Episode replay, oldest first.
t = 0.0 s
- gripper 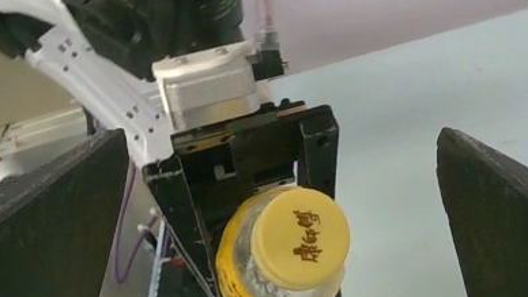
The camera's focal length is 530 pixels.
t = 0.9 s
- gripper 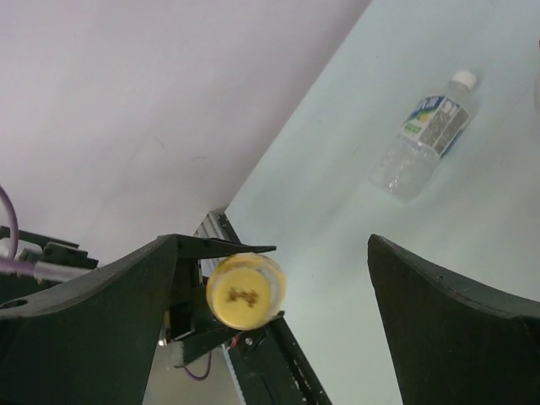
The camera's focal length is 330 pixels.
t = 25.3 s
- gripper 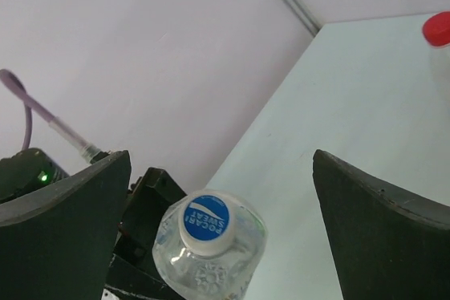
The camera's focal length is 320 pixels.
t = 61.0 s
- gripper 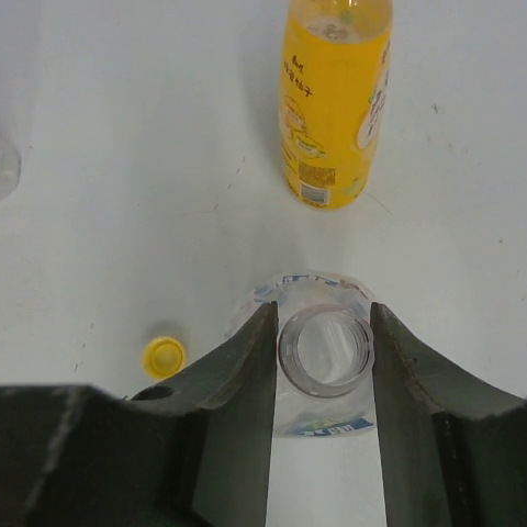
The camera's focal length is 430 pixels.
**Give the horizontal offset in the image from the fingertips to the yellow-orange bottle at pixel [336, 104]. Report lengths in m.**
0.005 m right

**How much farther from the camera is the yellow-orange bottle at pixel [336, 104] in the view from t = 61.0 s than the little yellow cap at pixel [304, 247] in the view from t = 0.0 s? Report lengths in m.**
0.046 m

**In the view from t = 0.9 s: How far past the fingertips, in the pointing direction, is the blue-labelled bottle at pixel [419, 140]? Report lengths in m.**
0.273 m

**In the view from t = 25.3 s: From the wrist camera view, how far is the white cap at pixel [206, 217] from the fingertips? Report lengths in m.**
0.047 m

